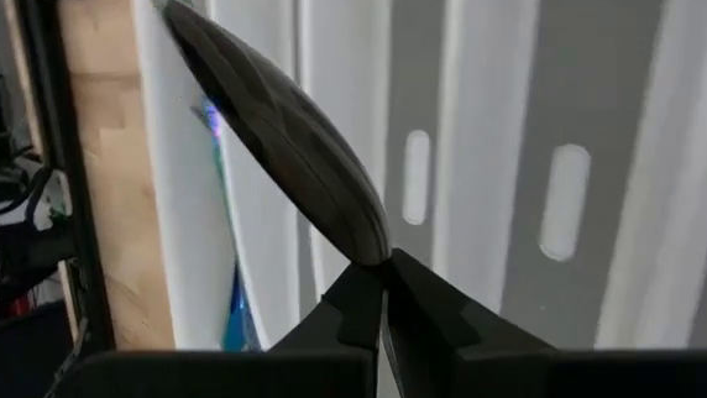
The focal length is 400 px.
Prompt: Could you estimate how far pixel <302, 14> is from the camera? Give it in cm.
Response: 19.8 cm

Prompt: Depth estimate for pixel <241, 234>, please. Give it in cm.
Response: 22.6 cm

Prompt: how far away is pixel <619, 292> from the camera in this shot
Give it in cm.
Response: 14.1 cm

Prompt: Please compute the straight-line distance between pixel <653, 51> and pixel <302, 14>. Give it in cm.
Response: 14.7 cm

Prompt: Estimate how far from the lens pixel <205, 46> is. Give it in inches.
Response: 3.1 in

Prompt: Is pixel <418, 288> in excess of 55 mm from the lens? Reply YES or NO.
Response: YES

